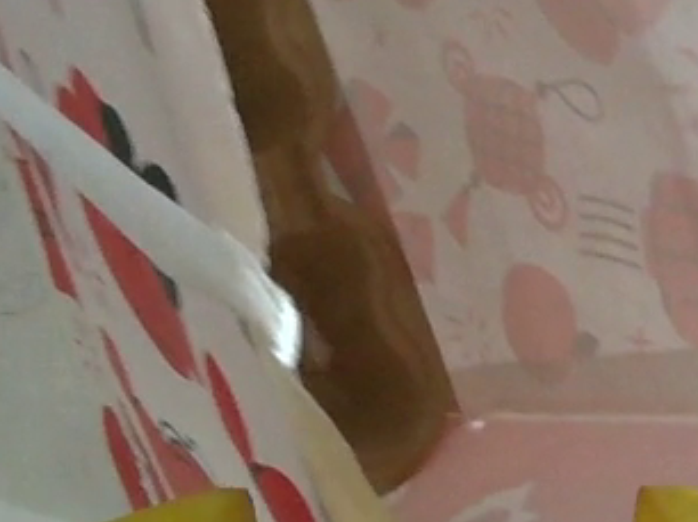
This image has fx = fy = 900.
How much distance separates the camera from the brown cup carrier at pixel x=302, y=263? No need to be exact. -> About 33 cm.
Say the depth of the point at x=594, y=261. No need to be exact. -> About 24 cm.
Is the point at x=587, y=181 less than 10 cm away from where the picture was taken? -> No.
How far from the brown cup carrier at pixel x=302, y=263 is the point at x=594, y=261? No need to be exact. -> About 12 cm.
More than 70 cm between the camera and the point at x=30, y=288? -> No.
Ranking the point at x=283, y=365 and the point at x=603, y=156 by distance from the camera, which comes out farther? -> The point at x=603, y=156.
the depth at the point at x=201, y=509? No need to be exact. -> About 9 cm.
